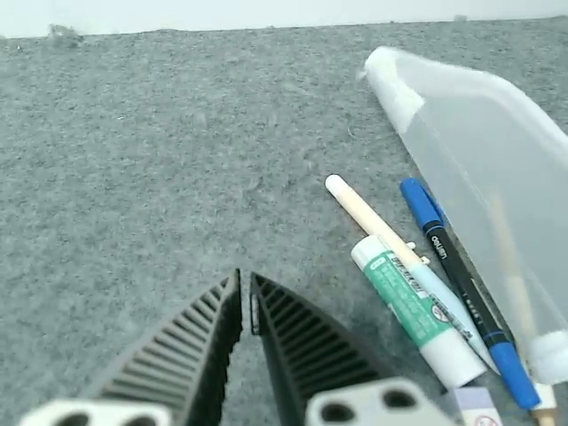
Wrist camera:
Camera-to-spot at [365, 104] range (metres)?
Approx. 0.33 meters

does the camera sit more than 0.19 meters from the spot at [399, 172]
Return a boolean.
True

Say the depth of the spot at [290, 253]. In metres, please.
Approx. 0.25 meters

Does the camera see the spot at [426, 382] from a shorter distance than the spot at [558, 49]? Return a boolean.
True

